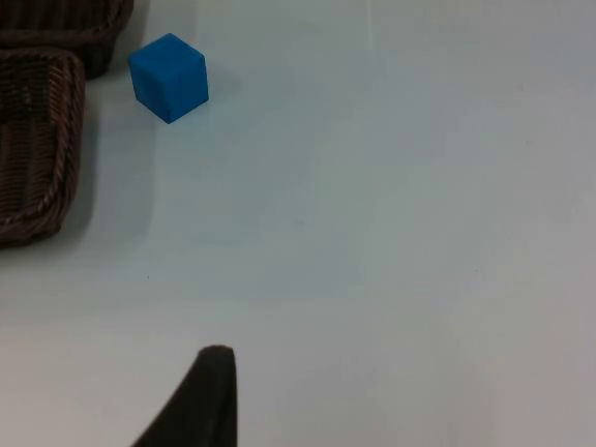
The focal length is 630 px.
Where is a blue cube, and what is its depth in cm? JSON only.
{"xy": [169, 71], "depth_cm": 53.7}
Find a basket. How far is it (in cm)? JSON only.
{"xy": [8, 106], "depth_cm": 54.6}
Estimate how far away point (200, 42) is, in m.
0.65
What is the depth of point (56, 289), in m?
0.46
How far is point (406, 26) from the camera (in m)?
0.66
